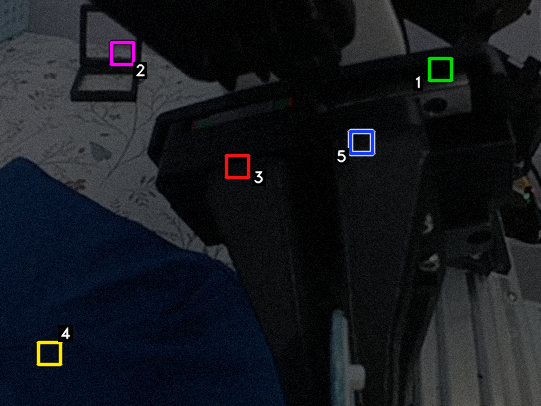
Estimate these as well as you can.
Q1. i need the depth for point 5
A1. Around 0.107 meters.

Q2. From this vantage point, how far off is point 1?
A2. Around 0.115 meters.

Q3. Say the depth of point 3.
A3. Around 0.119 meters.

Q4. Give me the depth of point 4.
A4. Around 0.244 meters.

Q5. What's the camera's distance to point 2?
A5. Around 0.521 meters.

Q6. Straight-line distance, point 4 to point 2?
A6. Around 0.375 meters.

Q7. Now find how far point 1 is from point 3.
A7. Around 0.057 meters.

